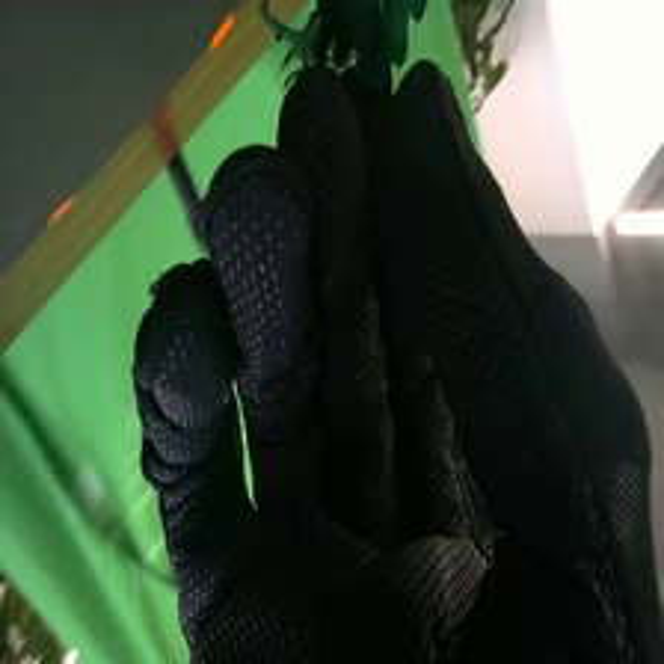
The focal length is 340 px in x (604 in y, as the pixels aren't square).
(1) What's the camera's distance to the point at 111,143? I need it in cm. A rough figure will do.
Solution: about 26cm
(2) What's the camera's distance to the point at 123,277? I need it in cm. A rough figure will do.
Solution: about 113cm
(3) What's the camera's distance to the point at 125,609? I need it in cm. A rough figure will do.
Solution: about 125cm
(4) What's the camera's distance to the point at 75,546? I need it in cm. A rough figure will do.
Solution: about 119cm
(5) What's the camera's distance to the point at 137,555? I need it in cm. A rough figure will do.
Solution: about 124cm
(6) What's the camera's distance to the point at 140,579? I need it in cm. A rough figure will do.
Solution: about 125cm
